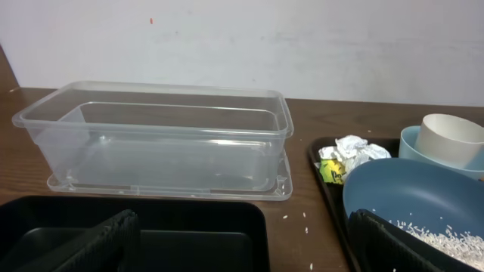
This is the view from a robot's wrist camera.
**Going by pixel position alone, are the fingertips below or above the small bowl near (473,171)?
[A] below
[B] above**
[A] below

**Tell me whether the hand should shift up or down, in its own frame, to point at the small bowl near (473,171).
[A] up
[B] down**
[B] down

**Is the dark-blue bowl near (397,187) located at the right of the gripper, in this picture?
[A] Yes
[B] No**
[A] Yes

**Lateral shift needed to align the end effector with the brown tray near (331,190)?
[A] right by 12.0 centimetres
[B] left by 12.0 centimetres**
[A] right by 12.0 centimetres

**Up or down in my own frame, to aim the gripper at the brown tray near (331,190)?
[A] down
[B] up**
[A] down

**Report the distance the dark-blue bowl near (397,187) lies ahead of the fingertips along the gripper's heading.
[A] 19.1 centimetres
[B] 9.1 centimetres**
[A] 19.1 centimetres

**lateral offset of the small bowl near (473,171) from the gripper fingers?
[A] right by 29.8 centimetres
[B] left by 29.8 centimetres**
[A] right by 29.8 centimetres

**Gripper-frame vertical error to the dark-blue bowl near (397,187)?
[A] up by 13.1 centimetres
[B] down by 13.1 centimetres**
[B] down by 13.1 centimetres

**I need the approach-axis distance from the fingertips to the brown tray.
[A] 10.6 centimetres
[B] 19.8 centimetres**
[B] 19.8 centimetres

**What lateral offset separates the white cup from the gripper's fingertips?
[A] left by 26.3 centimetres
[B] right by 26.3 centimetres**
[B] right by 26.3 centimetres

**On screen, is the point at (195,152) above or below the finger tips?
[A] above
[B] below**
[A] above

